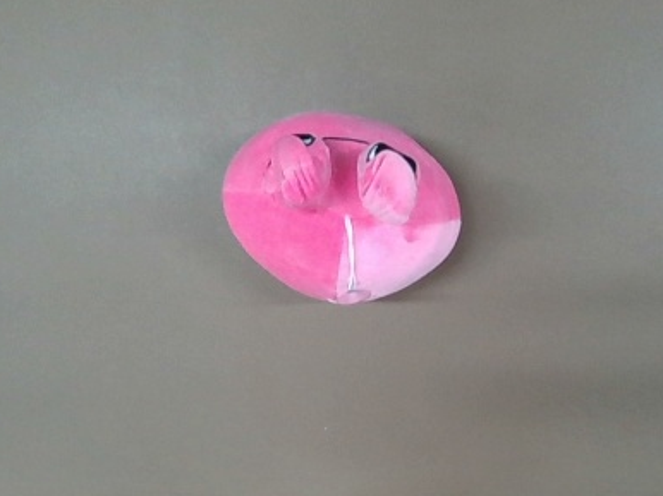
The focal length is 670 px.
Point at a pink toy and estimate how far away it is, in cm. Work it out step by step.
Pixel: (339, 205)
Edge pixels: (264, 129), (415, 280)
Size in pixels = sqrt((415 - 264)^2 + (280 - 129)^2) = 214 px
Actual size: about 16.1 cm
Distance from the camera = focal length * actual size / size in pixels = 670 * 16.1 / 214 = 50.4 cm
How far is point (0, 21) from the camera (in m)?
0.59
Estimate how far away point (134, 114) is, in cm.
60.1
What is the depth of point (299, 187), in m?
0.43
